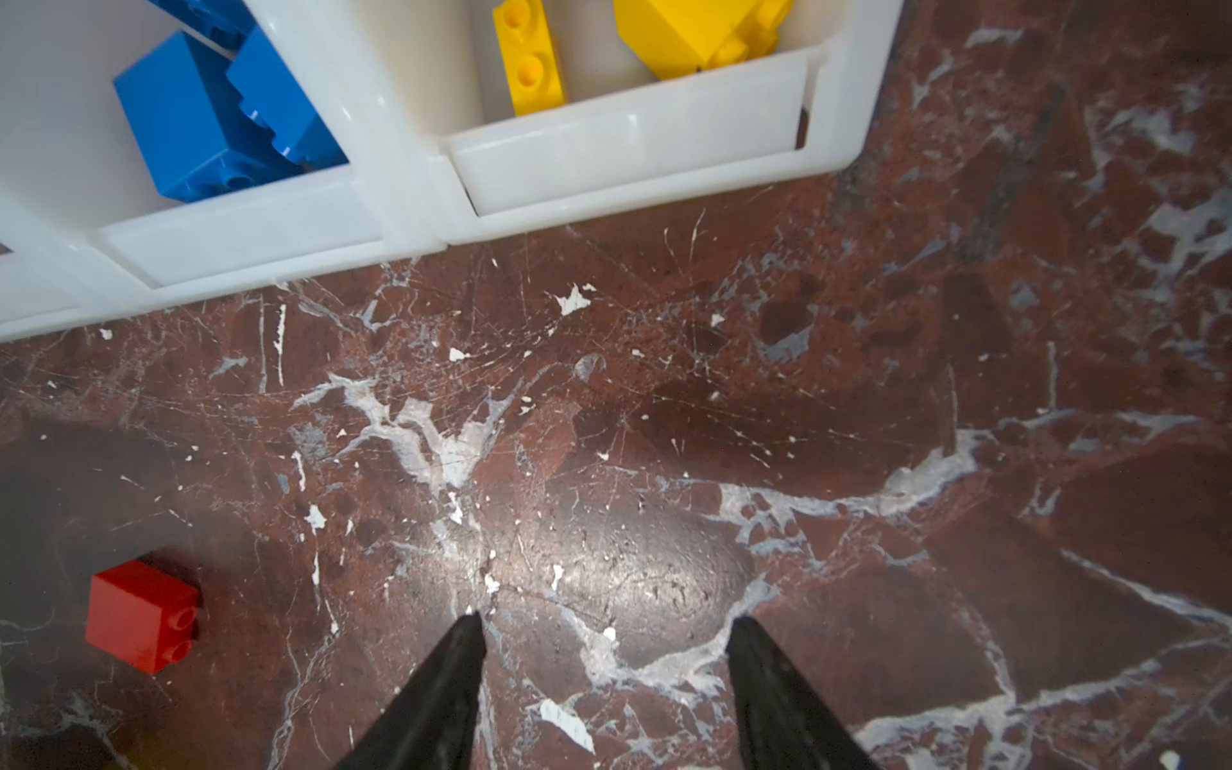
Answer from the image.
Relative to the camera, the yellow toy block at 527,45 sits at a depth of 13 cm.
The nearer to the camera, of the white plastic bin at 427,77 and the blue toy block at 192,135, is the white plastic bin.
